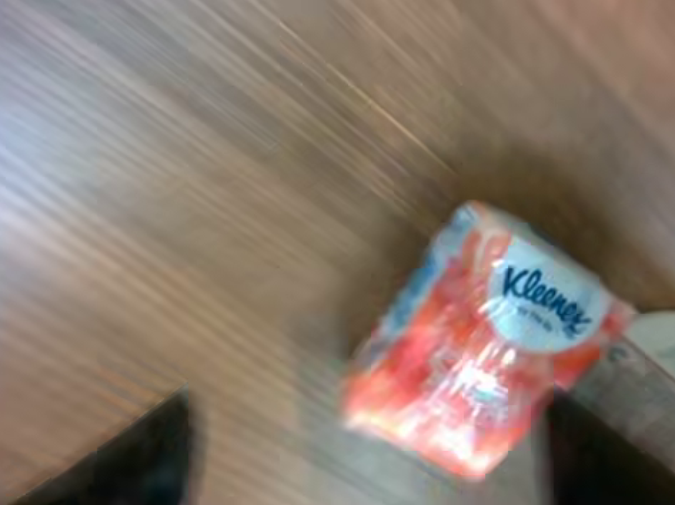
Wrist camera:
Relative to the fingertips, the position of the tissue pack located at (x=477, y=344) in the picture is higher.
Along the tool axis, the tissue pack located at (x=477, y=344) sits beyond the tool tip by 2.7 centimeters.
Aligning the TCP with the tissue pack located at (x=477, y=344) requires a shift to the right.
